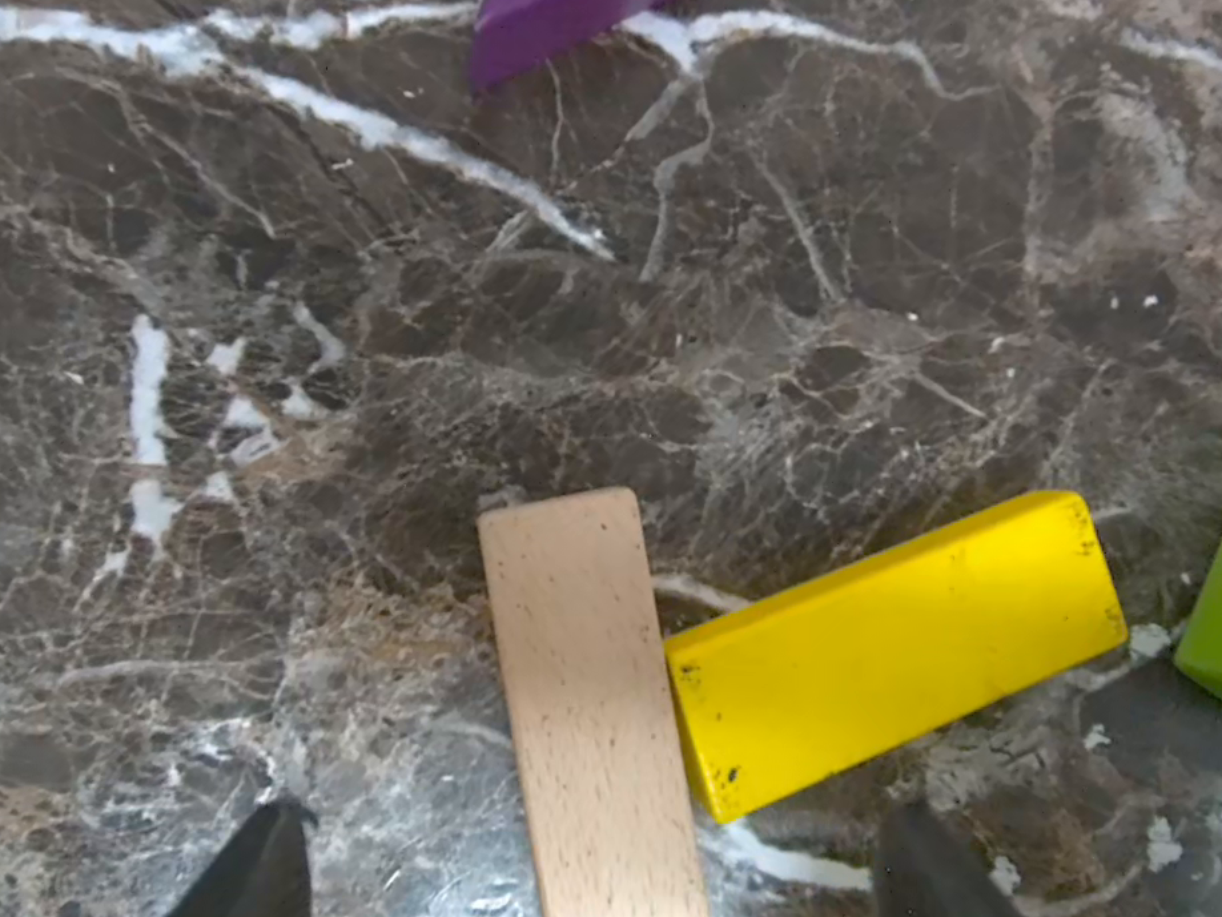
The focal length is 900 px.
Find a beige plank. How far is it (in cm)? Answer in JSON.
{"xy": [575, 619], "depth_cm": 16.1}
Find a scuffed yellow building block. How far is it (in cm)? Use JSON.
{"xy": [904, 640], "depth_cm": 17.0}
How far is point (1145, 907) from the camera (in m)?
0.187
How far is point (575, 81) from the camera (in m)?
0.188
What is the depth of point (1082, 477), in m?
0.196
